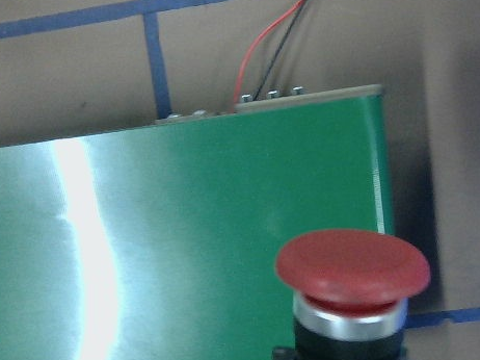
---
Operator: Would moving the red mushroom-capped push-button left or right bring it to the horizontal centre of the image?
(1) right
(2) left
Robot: 2
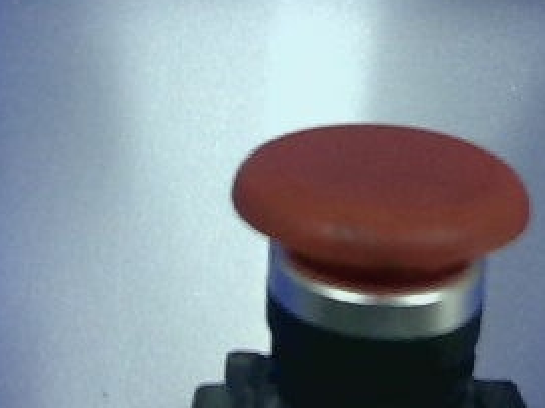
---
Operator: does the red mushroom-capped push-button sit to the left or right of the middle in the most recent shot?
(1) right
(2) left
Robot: 1
